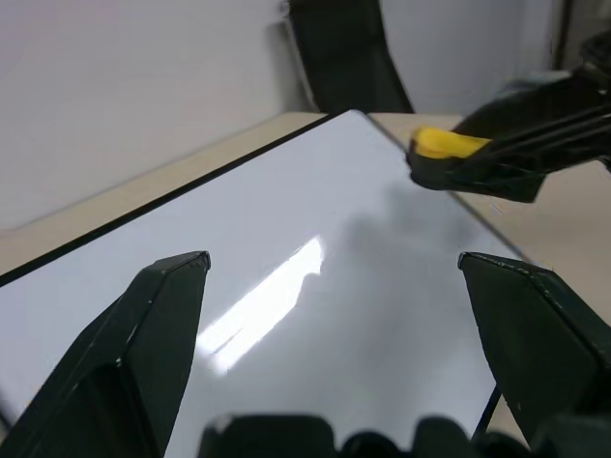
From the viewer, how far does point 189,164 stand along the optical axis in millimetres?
720

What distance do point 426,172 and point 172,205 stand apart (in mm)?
133

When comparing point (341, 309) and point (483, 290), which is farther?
point (341, 309)

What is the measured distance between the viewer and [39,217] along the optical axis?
1.974ft

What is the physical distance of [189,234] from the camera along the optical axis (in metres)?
0.205

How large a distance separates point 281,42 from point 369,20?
25.4 centimetres

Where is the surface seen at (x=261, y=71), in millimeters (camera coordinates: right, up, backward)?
(-95, 343, -832)

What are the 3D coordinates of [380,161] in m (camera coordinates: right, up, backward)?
(0.058, 0.052, -0.298)

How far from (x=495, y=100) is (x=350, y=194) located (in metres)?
0.106

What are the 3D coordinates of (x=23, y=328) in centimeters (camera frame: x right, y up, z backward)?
(-11.5, -4.1, -15.5)

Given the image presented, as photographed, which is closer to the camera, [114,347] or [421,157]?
[114,347]

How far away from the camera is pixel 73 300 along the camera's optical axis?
16.7 centimetres

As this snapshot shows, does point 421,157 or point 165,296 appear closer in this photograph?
point 165,296

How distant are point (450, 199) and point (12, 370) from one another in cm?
28.6

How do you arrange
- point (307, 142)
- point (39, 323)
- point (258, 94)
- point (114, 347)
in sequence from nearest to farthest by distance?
point (114, 347)
point (39, 323)
point (307, 142)
point (258, 94)

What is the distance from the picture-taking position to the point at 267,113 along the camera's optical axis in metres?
0.873

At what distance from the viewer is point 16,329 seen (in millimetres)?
154

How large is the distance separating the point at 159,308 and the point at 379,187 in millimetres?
229

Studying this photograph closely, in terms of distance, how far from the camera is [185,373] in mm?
83

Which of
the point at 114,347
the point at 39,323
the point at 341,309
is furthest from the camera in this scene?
the point at 341,309

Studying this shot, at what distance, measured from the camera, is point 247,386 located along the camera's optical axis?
0.173 metres

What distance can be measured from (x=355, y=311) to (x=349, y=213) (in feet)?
0.230

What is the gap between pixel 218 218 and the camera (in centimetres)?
21.7
